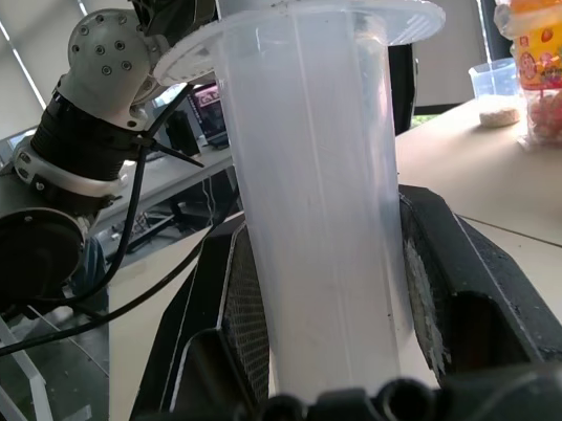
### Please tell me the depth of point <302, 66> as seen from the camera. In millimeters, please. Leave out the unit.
71

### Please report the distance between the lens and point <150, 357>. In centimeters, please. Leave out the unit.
6.3

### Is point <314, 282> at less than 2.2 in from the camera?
nope

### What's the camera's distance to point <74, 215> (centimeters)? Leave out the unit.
27.5

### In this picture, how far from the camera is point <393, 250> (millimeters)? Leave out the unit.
82

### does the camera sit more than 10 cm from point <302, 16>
nope

